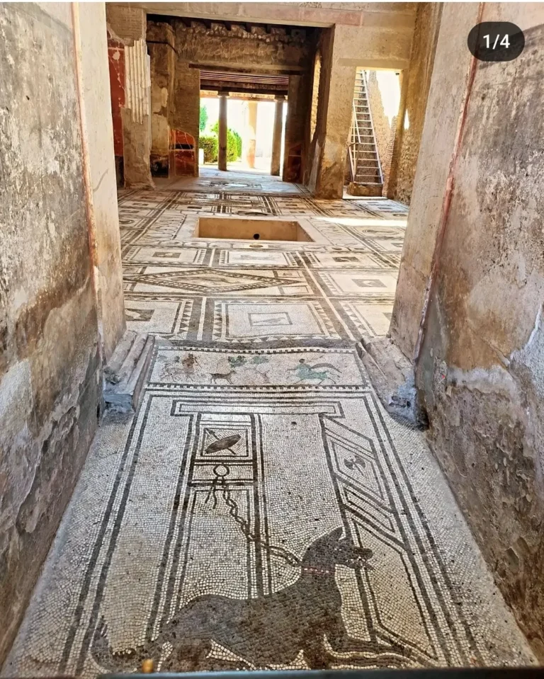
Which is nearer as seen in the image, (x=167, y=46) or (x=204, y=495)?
(x=204, y=495)

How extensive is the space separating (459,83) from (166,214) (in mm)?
4378

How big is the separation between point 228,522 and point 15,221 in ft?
2.76

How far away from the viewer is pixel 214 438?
5.02ft

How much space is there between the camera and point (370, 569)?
111 cm

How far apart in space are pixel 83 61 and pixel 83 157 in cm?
25

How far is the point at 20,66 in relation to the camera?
910 millimetres

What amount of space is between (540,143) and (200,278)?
2.34 meters

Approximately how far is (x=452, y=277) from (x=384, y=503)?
2.30 ft

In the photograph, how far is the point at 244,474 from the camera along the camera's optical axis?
139 centimetres

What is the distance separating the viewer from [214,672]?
292 millimetres

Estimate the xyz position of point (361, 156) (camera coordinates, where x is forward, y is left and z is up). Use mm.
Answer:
(8883, -1657, 3393)

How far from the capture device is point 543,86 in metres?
1.04

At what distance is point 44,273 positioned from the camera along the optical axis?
106cm

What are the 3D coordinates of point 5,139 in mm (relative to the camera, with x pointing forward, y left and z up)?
(851, 472, 355)

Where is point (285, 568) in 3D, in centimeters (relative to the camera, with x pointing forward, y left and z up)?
(110, -3, -52)

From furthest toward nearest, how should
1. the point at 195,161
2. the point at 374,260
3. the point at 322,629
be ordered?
1. the point at 195,161
2. the point at 374,260
3. the point at 322,629

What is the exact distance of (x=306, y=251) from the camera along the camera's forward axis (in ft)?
13.5

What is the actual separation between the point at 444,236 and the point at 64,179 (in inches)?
44.4

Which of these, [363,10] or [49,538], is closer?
[49,538]

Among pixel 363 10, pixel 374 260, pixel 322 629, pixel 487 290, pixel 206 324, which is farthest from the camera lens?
pixel 363 10

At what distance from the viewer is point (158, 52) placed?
783 cm

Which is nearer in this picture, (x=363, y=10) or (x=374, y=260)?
(x=374, y=260)
